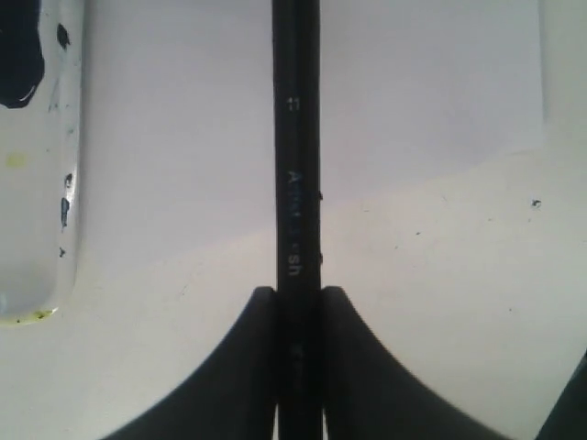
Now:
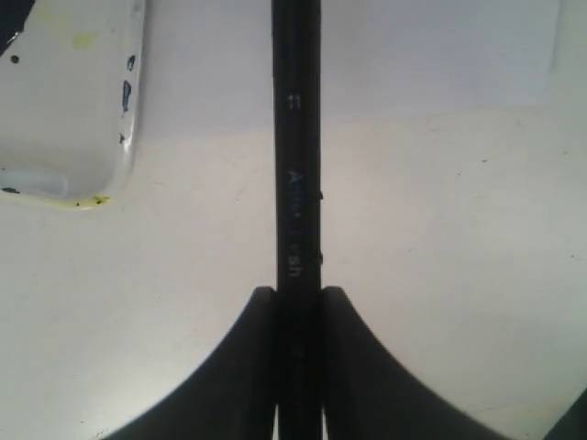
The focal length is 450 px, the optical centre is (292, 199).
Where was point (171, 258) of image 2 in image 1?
[121, 362]
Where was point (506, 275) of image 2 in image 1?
[454, 339]
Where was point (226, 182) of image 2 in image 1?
[174, 282]
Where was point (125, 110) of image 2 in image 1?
[64, 225]
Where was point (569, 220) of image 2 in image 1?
[503, 284]
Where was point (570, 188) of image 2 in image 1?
[500, 255]
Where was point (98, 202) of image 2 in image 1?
[40, 316]
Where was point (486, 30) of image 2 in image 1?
[406, 127]
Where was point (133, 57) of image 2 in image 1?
[70, 175]
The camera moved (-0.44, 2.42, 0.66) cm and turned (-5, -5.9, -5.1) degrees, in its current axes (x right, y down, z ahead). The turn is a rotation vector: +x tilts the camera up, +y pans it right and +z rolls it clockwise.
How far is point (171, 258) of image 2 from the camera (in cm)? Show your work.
Match in image 1: (121, 362)
Lens distortion: small
Corrected for the turn = (121, 362) rotated by (5, 5.9, 5.1) degrees = (165, 301)
Parallax in y = 301 − 258 = 43 px
Pixels from centre = 301 − 199 = 102 px
Depth = (focal length × move down − pixels from centre × move ahead) ÷ parallax = (450 × 2.42 − 102 × 0.66) ÷ 43 = (1089 − 67.32) ÷ 43 = 1021.68 ÷ 43 = 23.8 cm
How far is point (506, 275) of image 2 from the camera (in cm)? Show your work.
Match in image 1: (454, 339)
Lens distortion: small
Corrected for the turn = (454, 339) rotated by (5, 5.9, 5.1) degrees = (492, 318)
Parallax in y = 318 − 275 = 43 px
Pixels from centre = 318 − 199 = 119 px
Depth = (focal length × move down − pixels from centre × move ahead) ÷ parallax = (450 × 2.42 − 119 × 0.66) ÷ 43 = (1089 − 78.54) ÷ 43 = 1010.46 ÷ 43 = 23.5 cm
